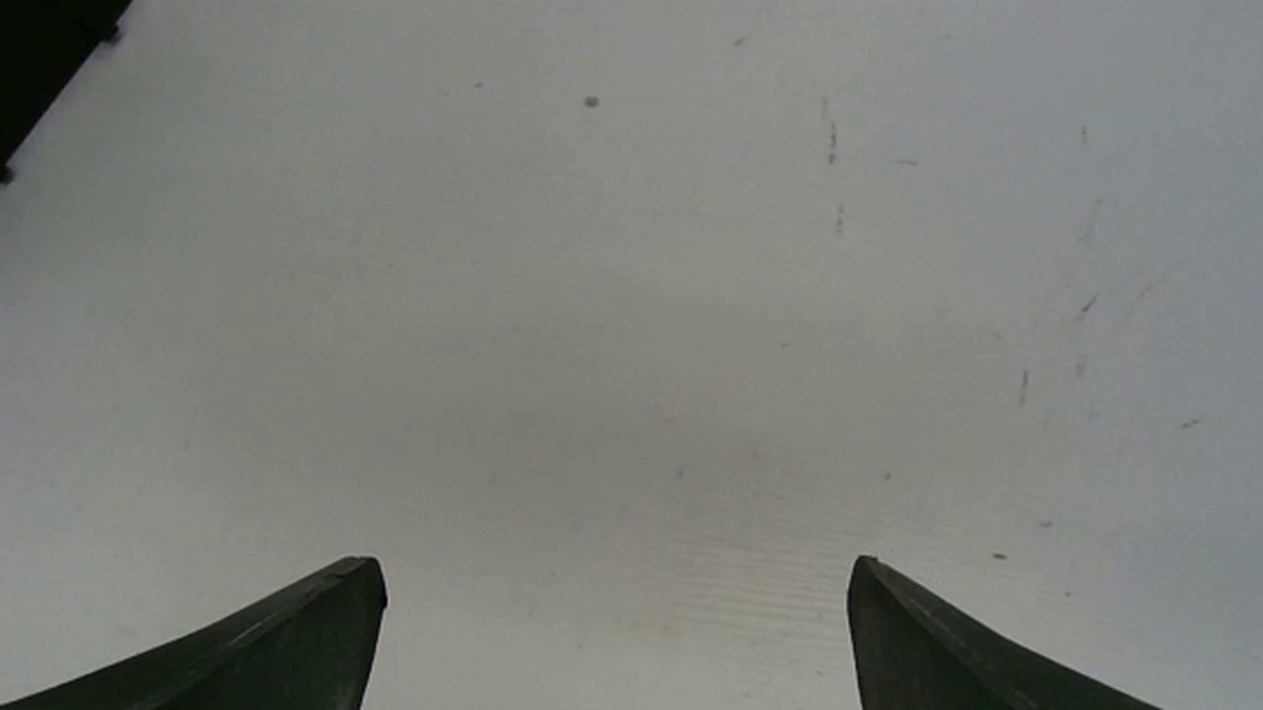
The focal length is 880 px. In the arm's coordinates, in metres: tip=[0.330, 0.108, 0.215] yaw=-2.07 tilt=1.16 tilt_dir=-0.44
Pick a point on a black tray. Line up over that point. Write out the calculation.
Black tray: at (1, 41)
Where the gripper would land: (700, 660)
Gap right in the picture ≈ -0.316 m
Gap up in the picture ≈ 0.277 m
Picture right, in the arm's axes = (cos(yaw), sin(yaw)) = (cos(-2.07), sin(-2.07)) = (-0.479, -0.878)
Picture up, in the arm's axes = (-sin(yaw), cos(yaw)) = (0.878, -0.479)
Move = gap right · picture right + gap up · picture up = -0.316 · (-0.479, -0.878) + 0.277 · (0.878, -0.479) = (0.395, 0.145) m
Goal = tip + move = (0.330, 0.108) + (0.395, 0.145) = (0.725, 0.253) m
Length of the move = √(0.395² + 0.145²) = 0.421 m
Already lined up (within 0.02 m)? 0.421 ≥ 0.02, so no
